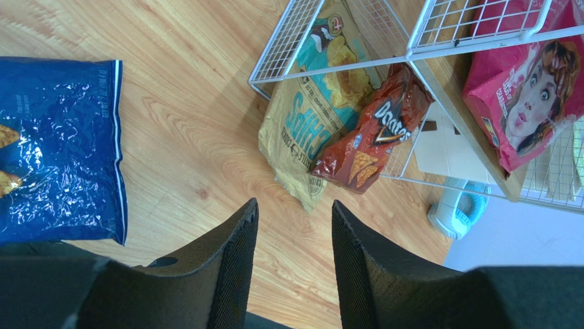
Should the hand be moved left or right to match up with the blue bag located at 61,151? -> Left, I think.
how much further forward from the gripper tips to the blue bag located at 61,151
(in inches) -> Something like 3.6 inches.
